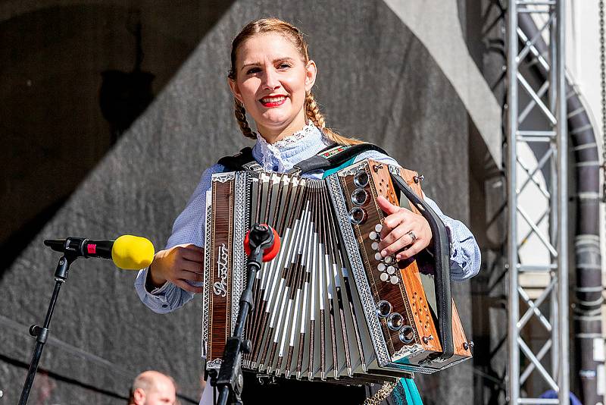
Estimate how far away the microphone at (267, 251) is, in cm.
478.7
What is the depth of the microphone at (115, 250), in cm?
492.6
